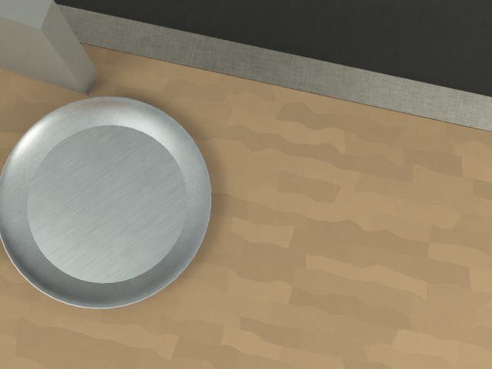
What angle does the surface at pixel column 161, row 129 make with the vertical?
57 degrees
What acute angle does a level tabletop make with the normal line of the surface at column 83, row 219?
90 degrees
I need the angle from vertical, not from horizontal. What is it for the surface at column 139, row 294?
50 degrees
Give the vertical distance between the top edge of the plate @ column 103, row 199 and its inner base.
2.2 cm
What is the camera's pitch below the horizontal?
79 degrees
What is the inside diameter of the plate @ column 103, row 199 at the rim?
26.2 cm
